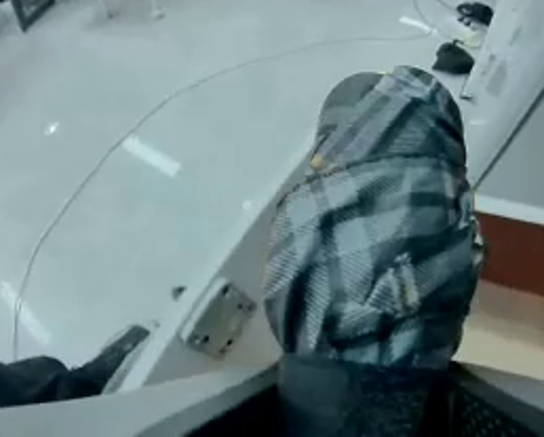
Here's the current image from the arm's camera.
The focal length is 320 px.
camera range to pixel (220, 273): 0.182 m
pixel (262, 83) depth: 1.048 m
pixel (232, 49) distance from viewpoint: 1.153 m
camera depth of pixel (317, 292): 0.089 m
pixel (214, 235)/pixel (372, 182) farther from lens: Pixel (214, 235)
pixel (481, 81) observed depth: 0.838 m
